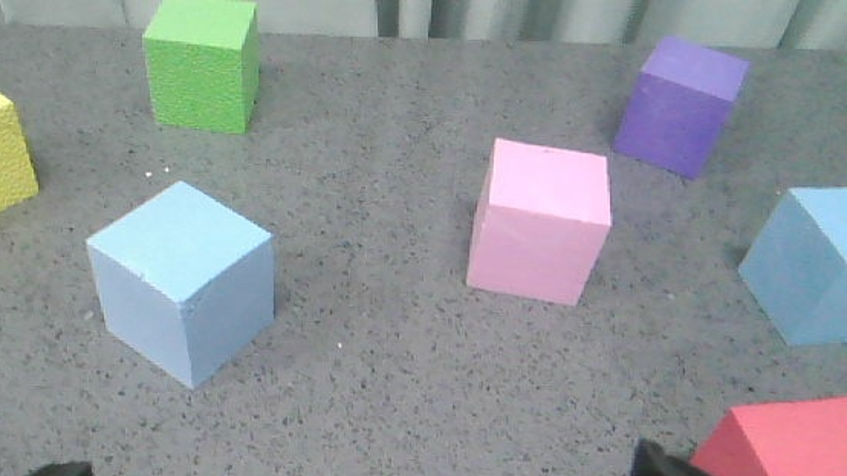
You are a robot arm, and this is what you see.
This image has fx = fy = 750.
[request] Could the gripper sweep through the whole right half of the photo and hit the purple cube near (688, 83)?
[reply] yes
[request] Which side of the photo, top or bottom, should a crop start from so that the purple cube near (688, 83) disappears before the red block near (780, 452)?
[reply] top
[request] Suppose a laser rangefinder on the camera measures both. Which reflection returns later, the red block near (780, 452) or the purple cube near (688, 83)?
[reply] the purple cube
